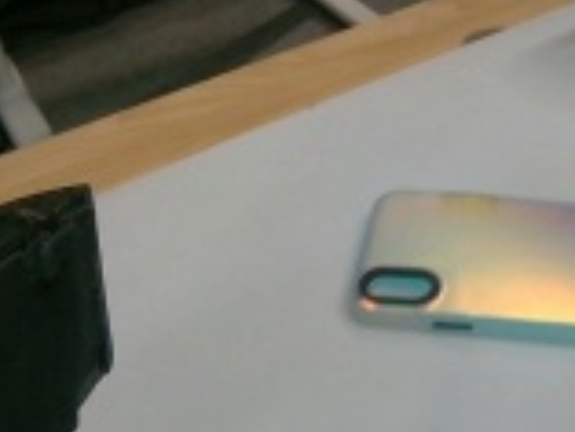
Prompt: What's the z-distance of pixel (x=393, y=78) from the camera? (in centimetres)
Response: 45.4

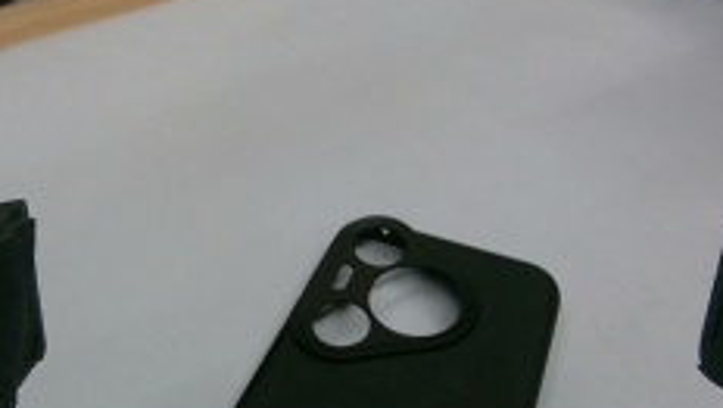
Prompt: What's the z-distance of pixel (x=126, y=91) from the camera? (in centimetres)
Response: 31.9

